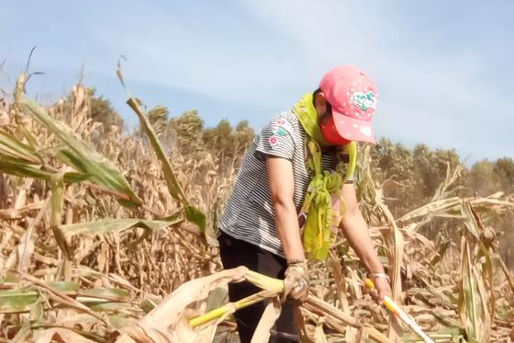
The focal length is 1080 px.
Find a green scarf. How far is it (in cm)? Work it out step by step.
Pixel: (320, 183)
Opposite edges: (310, 93), (323, 258)
Apparent size = √((323 − 310)² + (258 − 93)²) = 166 px
Real size ≈ 57.2 cm
Distance = focal length × real size / apparent size = 1080 × 57.2 / 166 = 372.1 cm
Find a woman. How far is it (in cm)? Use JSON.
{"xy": [301, 205], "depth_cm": 380.2}
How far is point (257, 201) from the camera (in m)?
3.746
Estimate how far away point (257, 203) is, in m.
3.748
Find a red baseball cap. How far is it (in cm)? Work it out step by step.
Pixel: (351, 102)
Opposite edges: (340, 66), (363, 142)
Apparent size = √((363 − 340)² + (142 − 66)²) = 79 px
Real size ≈ 26.1 cm
Distance = focal length × real size / apparent size = 1080 × 26.1 / 79 = 356.8 cm
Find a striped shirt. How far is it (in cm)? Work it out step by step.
Pixel: (256, 183)
Opposite edges: (241, 238), (297, 117)
Apparent size = √((297 − 241)² + (238 − 117)²) = 133 px
Real size ≈ 46.4 cm
Distance = focal length × real size / apparent size = 1080 × 46.4 / 133 = 376.8 cm
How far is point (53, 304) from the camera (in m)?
2.949
